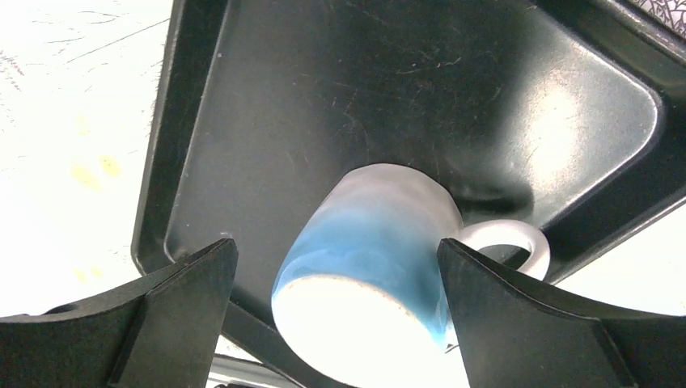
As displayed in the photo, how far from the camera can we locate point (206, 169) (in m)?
0.252

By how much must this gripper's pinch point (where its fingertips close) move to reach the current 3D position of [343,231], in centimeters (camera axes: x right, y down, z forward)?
(0.2, -0.4, 0.7)

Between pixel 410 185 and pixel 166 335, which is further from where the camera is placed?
pixel 410 185

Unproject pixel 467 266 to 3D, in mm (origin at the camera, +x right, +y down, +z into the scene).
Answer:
(41, 23, 114)

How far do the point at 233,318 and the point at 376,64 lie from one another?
0.855 ft

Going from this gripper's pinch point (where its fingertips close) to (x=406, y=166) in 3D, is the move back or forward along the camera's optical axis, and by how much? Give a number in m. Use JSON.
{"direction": "forward", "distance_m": 0.050}

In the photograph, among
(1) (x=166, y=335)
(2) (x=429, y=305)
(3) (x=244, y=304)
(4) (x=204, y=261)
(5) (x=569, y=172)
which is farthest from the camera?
(3) (x=244, y=304)

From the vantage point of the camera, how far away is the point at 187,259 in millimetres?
115

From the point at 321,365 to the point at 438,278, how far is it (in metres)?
0.074

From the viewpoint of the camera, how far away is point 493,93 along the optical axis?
0.542ft

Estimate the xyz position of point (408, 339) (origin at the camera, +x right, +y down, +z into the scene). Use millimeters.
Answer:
(26, 58, 142)

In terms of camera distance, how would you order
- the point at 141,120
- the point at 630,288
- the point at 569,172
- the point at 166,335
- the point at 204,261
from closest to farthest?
the point at 166,335
the point at 204,261
the point at 569,172
the point at 630,288
the point at 141,120

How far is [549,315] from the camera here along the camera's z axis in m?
0.069

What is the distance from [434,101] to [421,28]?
35mm

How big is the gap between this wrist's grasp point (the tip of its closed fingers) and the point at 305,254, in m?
0.016

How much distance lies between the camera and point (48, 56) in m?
0.248

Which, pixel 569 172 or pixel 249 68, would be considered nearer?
pixel 569 172

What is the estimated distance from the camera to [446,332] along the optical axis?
5.86 inches

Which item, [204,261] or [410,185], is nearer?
[204,261]

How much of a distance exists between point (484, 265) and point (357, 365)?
89mm

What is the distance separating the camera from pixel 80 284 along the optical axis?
1.383 ft

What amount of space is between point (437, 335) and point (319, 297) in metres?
0.051

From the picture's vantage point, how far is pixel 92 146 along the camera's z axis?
0.927ft

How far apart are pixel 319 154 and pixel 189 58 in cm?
9.1

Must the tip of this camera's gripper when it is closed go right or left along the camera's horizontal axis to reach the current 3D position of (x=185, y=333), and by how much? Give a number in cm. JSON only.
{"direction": "left", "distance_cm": 4.3}

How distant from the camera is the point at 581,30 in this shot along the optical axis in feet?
0.463

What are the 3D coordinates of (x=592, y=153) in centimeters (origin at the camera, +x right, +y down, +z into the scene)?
(11.8, -2.1, 16.4)
